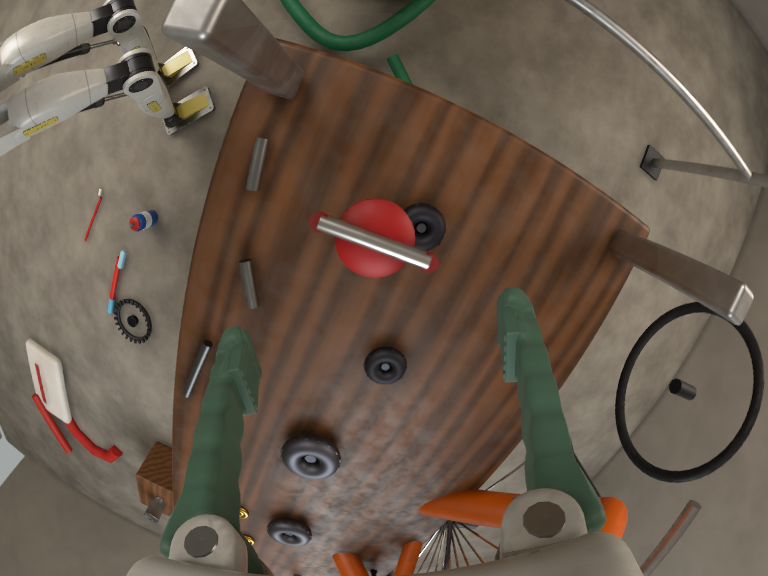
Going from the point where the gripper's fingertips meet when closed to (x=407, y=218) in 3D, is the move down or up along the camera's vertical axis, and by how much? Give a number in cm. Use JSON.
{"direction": "up", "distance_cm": 9.9}

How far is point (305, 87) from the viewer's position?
0.406m

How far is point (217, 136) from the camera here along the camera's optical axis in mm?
1109

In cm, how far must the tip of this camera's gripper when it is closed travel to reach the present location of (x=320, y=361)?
40.1

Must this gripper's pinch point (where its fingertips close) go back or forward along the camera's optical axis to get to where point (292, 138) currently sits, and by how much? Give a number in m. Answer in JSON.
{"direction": "forward", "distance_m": 0.255}

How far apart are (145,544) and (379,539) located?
112.29 inches

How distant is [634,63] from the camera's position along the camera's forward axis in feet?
3.301

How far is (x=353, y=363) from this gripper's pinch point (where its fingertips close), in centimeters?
39.5

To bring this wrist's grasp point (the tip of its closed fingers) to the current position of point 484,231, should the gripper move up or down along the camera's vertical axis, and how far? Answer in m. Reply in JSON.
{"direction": "up", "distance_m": 0.105}

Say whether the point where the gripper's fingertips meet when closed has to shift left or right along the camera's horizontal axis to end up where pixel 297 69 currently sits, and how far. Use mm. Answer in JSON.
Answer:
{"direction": "left", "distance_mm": 101}

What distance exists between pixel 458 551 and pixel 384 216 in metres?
2.816

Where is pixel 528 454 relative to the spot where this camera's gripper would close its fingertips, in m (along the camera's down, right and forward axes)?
(0.023, 0.046, -0.089)

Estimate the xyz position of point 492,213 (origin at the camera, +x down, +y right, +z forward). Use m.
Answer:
(-0.106, 0.155, 0.475)

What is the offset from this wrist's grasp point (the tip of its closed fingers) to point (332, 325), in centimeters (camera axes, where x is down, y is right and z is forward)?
(3.3, -7.4, 35.5)

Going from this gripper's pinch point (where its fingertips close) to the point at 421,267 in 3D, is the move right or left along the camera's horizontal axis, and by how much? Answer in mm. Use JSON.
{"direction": "right", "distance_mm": 45}

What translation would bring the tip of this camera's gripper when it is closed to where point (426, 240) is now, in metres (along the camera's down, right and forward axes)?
(-0.088, 0.062, 0.288)

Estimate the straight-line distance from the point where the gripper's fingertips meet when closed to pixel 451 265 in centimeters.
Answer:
34.6

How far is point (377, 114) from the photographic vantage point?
16.66 inches

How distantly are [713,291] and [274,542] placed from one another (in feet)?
3.658

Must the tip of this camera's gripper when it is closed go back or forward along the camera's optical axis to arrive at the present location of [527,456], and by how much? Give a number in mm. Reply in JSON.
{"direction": "back", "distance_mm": 87}
